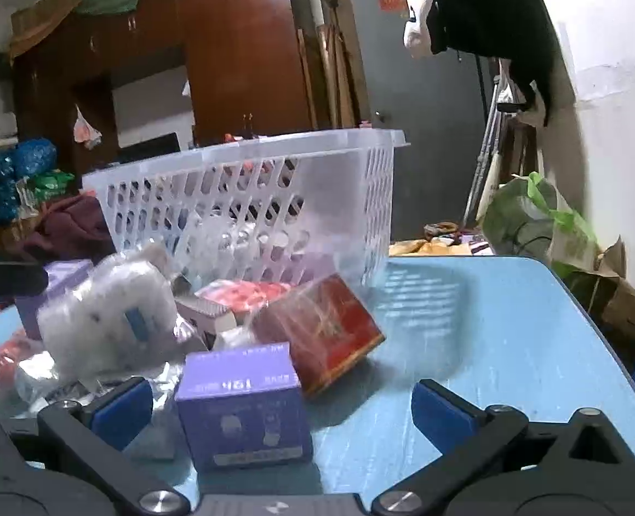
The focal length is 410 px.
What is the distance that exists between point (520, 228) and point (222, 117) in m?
2.084

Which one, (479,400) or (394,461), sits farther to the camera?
(479,400)

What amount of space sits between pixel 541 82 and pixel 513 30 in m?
0.203

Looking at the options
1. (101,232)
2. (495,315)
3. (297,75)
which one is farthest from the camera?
(297,75)

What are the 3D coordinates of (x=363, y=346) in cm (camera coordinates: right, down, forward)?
(2.4, 4.5, 20.7)

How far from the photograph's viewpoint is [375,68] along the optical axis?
8.183 ft

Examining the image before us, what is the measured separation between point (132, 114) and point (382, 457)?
11.819 feet

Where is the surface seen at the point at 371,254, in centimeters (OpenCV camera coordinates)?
(4.4, -0.3, 32.9)

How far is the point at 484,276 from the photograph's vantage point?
1.134ft

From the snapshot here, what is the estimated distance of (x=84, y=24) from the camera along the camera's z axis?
246.9cm

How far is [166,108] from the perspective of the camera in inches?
118.45

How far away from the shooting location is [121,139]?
126.07 inches

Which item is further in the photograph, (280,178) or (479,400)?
(280,178)

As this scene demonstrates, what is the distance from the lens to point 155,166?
292mm

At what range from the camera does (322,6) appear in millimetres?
2616

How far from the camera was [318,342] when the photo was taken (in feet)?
0.634

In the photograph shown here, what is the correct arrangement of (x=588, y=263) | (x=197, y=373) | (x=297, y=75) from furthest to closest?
(x=297, y=75)
(x=588, y=263)
(x=197, y=373)

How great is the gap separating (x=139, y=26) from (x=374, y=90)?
1735mm

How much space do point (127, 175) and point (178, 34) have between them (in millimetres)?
2644

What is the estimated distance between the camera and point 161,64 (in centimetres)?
275.1

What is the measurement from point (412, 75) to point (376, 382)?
2.658 meters

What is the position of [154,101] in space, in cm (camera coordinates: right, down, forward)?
(-131.2, -131.8, 300.9)
